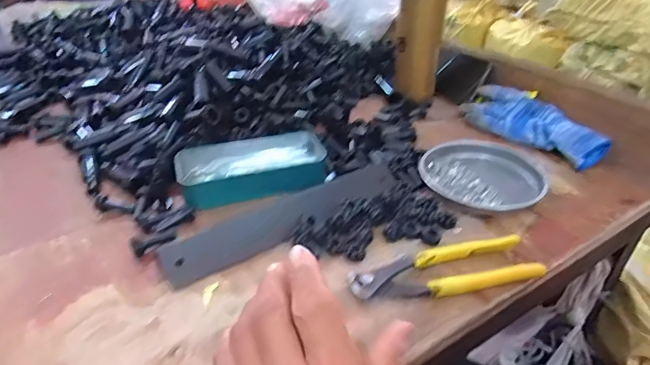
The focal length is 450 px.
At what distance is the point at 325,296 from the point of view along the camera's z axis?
0.667ft

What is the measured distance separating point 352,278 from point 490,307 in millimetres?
112

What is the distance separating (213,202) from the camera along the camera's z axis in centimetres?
45.7

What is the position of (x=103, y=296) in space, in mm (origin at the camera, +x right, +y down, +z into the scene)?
(-179, 92, 361)

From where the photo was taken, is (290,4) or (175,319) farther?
(290,4)

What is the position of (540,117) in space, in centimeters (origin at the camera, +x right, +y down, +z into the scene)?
(28.2, -8.5, 58.4)

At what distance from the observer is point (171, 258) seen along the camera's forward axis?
0.39 m

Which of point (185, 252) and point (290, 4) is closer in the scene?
point (185, 252)

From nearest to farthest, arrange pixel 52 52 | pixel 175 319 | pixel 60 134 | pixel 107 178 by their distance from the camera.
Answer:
pixel 175 319
pixel 107 178
pixel 60 134
pixel 52 52

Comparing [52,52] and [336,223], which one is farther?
[52,52]

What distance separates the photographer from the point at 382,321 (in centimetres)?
34.7

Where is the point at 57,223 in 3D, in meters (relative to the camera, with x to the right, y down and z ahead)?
(-0.259, 0.040, 0.433)

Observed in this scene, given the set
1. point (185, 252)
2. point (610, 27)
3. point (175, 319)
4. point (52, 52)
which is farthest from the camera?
point (610, 27)

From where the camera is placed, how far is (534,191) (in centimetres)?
48.7

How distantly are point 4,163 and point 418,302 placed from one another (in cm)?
48.0

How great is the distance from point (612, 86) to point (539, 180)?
1364 millimetres

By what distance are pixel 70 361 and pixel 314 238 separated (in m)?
0.21

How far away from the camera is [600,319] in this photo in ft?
1.95

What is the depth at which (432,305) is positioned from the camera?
1.186 feet

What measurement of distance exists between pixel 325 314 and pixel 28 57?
30.15 inches

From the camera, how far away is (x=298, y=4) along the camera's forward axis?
2.509 feet

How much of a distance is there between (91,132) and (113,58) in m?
0.27

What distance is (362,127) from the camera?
0.59 meters
